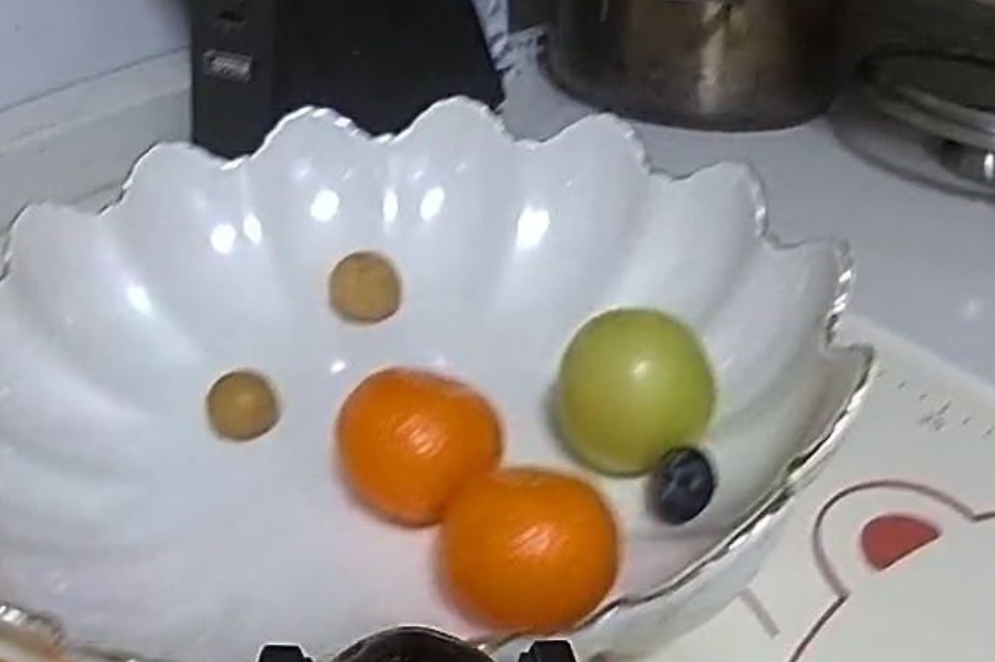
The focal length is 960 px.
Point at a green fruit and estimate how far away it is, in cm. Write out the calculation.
Location: (635, 392)
Opposite edges: (555, 427), (705, 352)
Size in the image = sqrt((705 - 555)**2 + (427 - 352)**2) = 168 px
Physical size ~ 4.9 cm
Distance from the camera = focal length * physical size / size in the image = 960 * 4.9 / 168 = 28.0 cm
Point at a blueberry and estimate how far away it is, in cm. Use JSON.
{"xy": [687, 482], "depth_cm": 25.3}
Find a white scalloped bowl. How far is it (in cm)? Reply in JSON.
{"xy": [90, 526], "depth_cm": 27.8}
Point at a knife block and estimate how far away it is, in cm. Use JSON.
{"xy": [359, 20], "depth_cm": 45.5}
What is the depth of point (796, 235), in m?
0.429
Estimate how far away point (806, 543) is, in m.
0.270
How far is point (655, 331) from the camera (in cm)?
26.7
